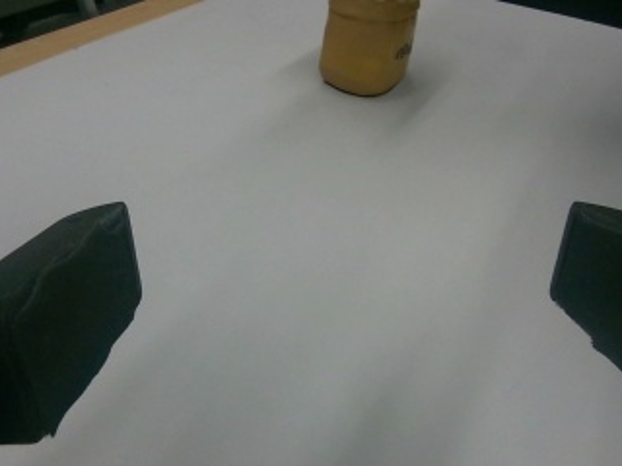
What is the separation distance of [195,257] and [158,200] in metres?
0.05

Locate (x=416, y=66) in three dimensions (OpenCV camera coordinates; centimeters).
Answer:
(10.0, -15.7, 39.8)

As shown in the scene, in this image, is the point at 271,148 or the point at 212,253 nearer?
the point at 212,253

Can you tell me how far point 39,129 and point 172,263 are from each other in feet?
0.57

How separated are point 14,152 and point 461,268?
0.990ft

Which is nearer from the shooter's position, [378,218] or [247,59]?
[378,218]

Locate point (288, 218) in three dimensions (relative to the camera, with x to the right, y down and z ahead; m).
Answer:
(-0.013, -0.009, 0.256)

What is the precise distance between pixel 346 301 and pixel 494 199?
13.1 cm

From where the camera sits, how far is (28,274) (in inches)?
2.38

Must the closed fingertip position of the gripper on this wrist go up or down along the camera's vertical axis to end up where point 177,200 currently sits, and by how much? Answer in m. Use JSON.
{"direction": "up", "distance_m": 0.022}

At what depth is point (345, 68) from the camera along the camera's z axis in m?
0.34

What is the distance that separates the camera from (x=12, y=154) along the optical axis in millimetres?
287

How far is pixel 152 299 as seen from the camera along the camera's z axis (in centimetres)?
21.2

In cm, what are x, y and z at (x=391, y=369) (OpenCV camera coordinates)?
(3.7, 6.2, 19.1)

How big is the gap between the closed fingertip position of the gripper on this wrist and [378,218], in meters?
0.15

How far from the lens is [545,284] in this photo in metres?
0.23

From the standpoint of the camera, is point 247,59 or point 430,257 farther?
point 247,59

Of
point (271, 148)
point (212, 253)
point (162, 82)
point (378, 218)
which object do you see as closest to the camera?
point (212, 253)

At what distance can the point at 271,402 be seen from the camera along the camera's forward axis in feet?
0.59

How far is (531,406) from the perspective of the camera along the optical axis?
0.18 meters

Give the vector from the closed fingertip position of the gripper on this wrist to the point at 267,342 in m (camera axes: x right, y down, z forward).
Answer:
(-0.032, 0.050, 0.088)

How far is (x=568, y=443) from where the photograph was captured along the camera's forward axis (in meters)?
0.17

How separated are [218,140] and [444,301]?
192 mm

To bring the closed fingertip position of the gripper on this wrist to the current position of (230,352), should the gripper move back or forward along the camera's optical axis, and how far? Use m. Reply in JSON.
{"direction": "forward", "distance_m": 0.083}

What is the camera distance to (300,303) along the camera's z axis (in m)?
0.21

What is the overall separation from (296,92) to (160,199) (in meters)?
0.16

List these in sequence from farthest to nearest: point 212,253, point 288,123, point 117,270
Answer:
point 288,123 → point 212,253 → point 117,270
